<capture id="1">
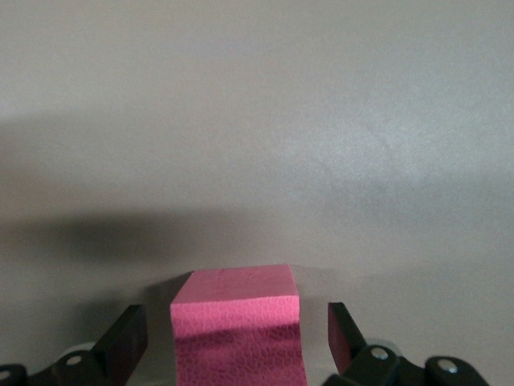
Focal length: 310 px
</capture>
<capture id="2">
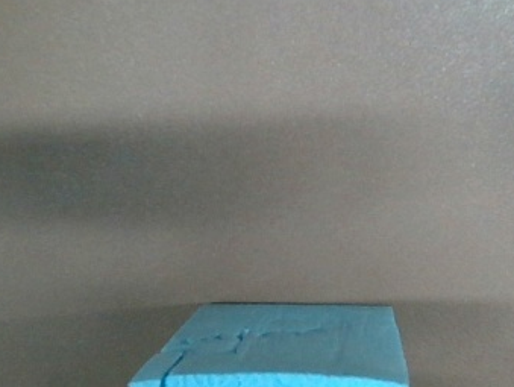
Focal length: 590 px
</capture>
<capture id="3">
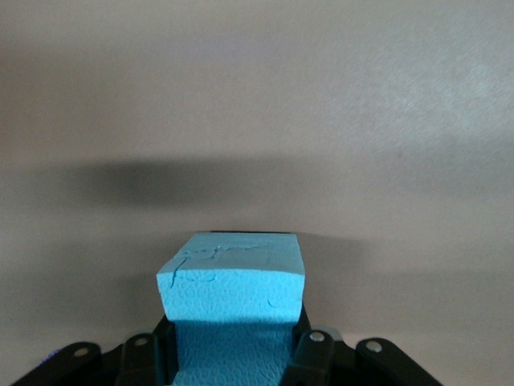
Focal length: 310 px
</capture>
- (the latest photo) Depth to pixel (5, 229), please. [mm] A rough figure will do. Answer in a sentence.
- The distance between the camera and pixel (5, 229) comes out to 213 mm.
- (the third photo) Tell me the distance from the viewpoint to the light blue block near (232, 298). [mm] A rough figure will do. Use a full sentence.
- From the lens, the light blue block near (232, 298) is about 121 mm away.
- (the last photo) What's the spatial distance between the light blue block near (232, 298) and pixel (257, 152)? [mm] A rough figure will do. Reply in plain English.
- Straight-line distance, the light blue block near (232, 298) to pixel (257, 152): 87 mm.
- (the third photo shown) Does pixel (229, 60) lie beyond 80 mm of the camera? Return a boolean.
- True
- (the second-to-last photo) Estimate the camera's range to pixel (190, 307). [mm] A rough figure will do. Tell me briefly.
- From the lens, pixel (190, 307) is about 183 mm away.
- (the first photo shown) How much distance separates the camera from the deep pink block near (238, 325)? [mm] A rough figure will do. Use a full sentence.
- The deep pink block near (238, 325) sits 137 mm from the camera.
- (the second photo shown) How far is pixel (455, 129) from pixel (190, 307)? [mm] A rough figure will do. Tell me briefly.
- The 3D distance between pixel (455, 129) and pixel (190, 307) comes to 96 mm.
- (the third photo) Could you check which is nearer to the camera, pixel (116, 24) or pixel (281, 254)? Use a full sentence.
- When pixel (116, 24) and pixel (281, 254) are compared by distance to the camera, the closer is pixel (281, 254).
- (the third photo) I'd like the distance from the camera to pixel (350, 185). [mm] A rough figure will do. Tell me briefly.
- From the lens, pixel (350, 185) is about 176 mm away.
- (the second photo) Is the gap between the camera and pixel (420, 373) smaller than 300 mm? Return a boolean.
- True
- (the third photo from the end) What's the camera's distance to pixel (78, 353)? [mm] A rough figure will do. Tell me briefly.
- Measured from the camera, pixel (78, 353) is 105 mm away.
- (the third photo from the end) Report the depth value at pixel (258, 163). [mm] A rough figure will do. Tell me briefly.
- Along the camera's viewing axis, pixel (258, 163) is 197 mm out.
